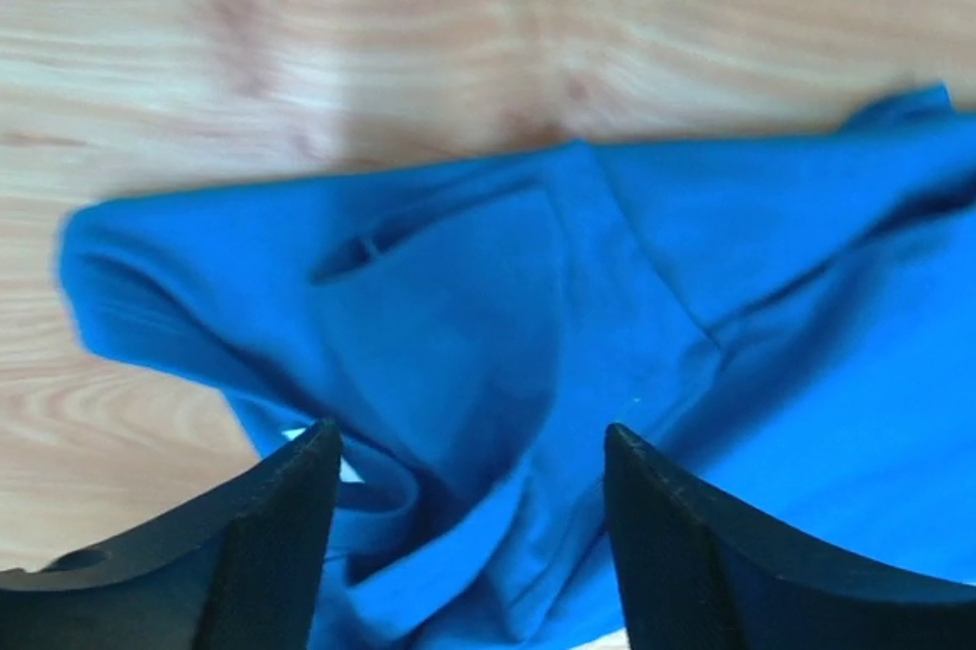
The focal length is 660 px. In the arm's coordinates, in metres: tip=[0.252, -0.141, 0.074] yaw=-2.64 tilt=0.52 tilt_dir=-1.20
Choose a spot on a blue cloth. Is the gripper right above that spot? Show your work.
Blue cloth: at (779, 303)
Spot straight below the gripper: (458, 360)
Gap right in the image ≈ 0.097 m
Gap up in the image ≈ 0.016 m
Image right, in the arm's axes = (cos(yaw), sin(yaw)) = (cos(-2.64), sin(-2.64)) = (-0.877, -0.481)
Image up, in the arm's axes = (-sin(yaw), cos(yaw)) = (0.481, -0.877)
Move = gap right * image right + gap up * image up = 0.097 * (-0.877, -0.481) + 0.016 * (0.481, -0.877) = (-0.077, -0.061) m
Goal = tip + move = (0.252, -0.141) + (-0.077, -0.061) = (0.175, -0.202) m
Length of the move = sqrt((-0.077)^2 + (-0.061)^2) = 0.098 m
Lined up (within 0.02 m)? 0.098 >= 0.02, so no
